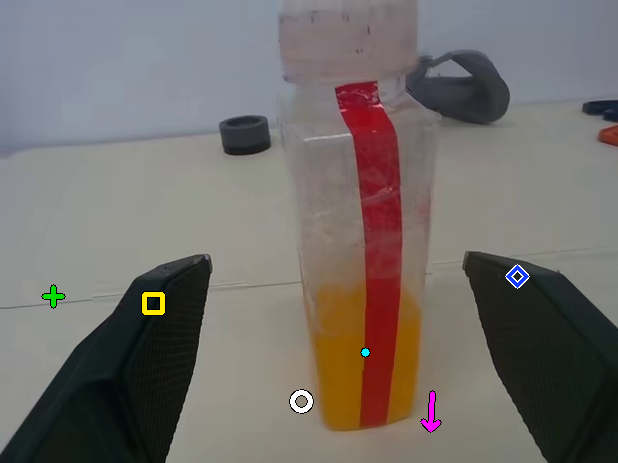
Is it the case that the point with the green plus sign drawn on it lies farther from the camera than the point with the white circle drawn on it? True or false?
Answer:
true
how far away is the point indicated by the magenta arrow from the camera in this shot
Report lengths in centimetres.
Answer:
Its depth is about 16.2 centimetres.
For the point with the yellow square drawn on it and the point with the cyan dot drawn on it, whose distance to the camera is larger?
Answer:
My answer is the point with the cyan dot drawn on it.
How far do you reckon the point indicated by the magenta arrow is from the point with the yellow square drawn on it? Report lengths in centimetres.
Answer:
Around 14.1 centimetres, point to point.
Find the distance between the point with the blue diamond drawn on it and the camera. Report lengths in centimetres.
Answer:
Approximately 7.9 centimetres.
